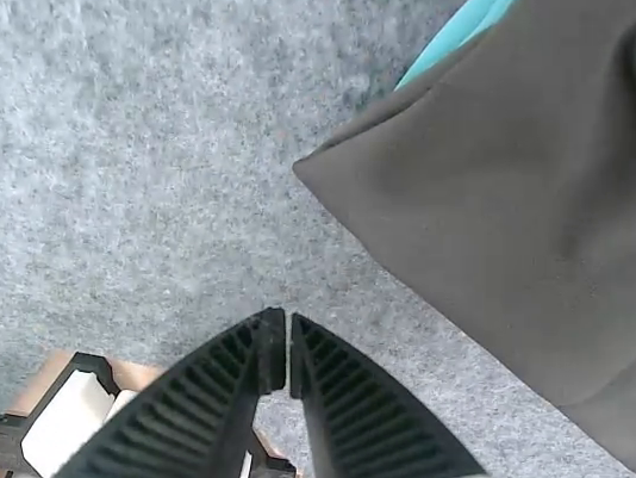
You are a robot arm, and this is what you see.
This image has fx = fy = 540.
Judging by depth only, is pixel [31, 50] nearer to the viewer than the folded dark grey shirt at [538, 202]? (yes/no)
no
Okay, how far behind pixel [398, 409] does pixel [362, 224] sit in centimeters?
6.1
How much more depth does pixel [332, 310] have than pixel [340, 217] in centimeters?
6.4
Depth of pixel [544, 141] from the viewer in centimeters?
13.5
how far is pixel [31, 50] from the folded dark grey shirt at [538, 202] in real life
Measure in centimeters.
17.0
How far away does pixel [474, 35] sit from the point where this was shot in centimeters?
13.4
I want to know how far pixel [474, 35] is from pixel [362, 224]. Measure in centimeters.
5.9
